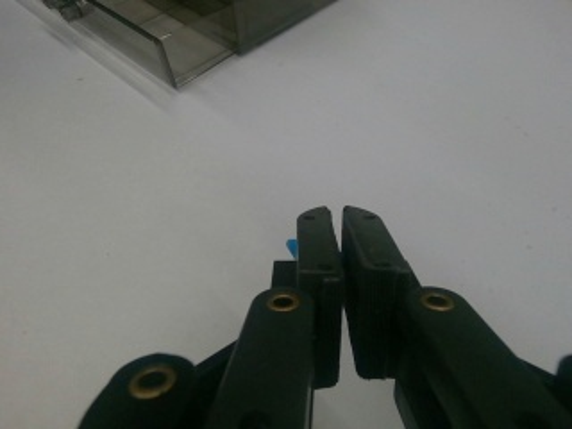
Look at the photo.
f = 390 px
Has the spot at pixel (311, 276) got more than 2 in of space between it and the camera? (yes/no) Yes
What is the depth value of the spot at pixel (72, 247)? Report lengths in inches. Reply in plain English. Seen from the camera, the spot at pixel (72, 247) lies at a depth of 6.9 in.
Could you estimate how far the spot at pixel (345, 161) is from the camera? Report lengths in inches. Reply in plain English. The camera sees the spot at pixel (345, 161) at a depth of 8.0 in.
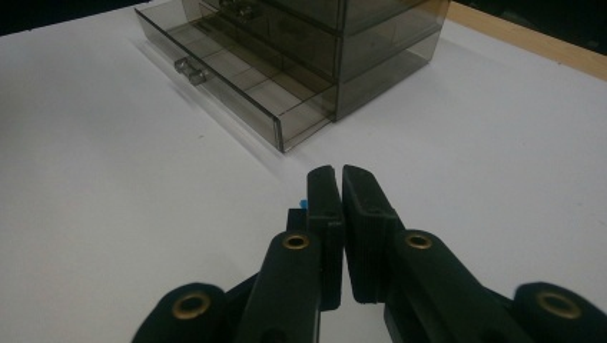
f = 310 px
Has the spot at pixel (192, 19) got more than 7 in of space between it and the camera? (yes/no) Yes
What is the depth value of the spot at pixel (55, 306)? Report lengths in inches. Reply in plain English. Seen from the camera, the spot at pixel (55, 306) lies at a depth of 6.2 in.
Could you estimate how far the spot at pixel (424, 150) is from the camera? Report lengths in inches. Reply in plain English. The camera sees the spot at pixel (424, 150) at a depth of 9.0 in.
